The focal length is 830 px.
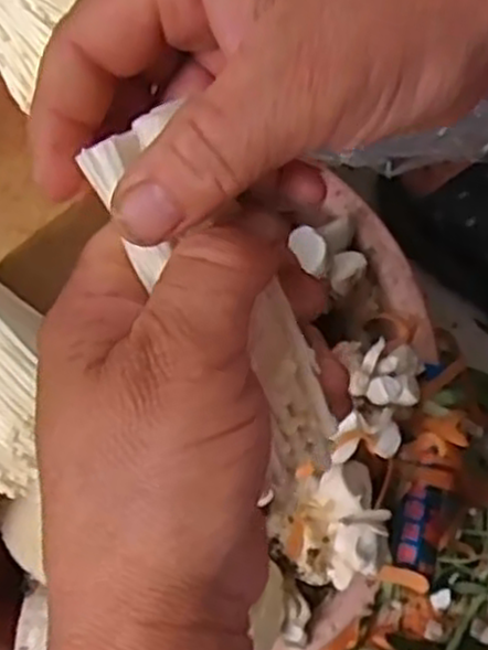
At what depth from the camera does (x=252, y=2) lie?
7.64 inches

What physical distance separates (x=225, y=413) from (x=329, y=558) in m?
0.318

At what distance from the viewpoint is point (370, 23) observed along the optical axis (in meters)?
0.183

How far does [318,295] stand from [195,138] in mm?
66

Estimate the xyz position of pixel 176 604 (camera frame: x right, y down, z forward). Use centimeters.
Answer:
(-1.5, 6.3, 18.9)

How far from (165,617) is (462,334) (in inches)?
22.25

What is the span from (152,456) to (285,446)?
0.185ft

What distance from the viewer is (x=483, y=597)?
0.650 metres

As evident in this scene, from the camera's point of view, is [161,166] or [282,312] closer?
[161,166]

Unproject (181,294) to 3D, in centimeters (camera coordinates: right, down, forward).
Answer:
(-1.5, -0.7, 19.9)

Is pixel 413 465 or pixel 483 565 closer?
pixel 413 465

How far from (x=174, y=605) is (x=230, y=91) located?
119mm

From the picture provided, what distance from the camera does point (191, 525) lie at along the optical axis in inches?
7.37

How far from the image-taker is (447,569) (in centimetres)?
65.3

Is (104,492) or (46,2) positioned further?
(46,2)

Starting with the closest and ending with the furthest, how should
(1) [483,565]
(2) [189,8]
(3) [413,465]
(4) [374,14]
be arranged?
(4) [374,14] < (2) [189,8] < (3) [413,465] < (1) [483,565]

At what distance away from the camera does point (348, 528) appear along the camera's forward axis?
0.483 metres

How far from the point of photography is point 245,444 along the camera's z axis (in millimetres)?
194

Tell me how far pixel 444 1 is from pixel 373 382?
1.060 feet

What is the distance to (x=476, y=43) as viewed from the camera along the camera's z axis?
192mm

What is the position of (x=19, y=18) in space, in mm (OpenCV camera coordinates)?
(-110, -151, 404)

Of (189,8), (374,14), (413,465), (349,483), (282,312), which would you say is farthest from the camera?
(413,465)

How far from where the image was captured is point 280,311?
0.763 feet
